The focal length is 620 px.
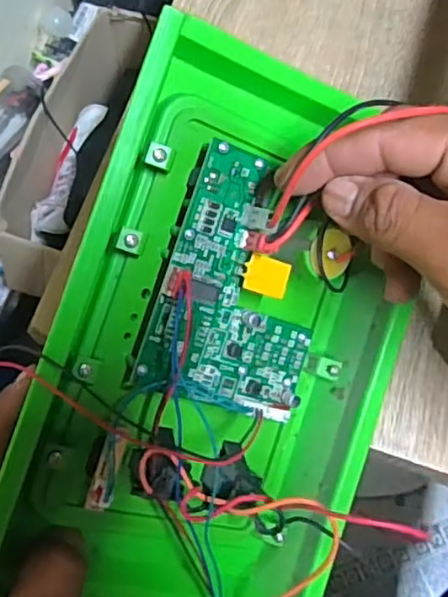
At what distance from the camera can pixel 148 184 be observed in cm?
27.4

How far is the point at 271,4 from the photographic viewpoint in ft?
1.453

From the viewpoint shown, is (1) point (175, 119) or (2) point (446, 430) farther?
(2) point (446, 430)

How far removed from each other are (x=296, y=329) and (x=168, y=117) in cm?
11.9

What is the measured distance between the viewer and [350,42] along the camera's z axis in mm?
435

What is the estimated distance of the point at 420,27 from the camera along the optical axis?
1.451ft

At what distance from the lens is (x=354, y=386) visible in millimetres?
333

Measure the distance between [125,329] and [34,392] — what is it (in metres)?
0.051

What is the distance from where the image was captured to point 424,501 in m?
1.065

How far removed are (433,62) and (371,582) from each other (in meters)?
0.827

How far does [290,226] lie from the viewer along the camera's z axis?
0.883ft

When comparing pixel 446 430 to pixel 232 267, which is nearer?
pixel 232 267

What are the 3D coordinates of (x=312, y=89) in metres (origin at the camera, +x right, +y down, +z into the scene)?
(0.041, -0.100, 0.292)

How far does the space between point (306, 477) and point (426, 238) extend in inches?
6.50

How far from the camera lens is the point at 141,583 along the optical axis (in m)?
0.316

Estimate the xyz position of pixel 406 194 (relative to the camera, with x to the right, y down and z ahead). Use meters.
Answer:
(0.065, -0.039, 0.230)

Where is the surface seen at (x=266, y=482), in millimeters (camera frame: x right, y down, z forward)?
(20, 91, 335)

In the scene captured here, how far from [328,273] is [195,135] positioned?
8.7cm

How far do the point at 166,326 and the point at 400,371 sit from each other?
0.150 meters

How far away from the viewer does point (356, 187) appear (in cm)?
24.5
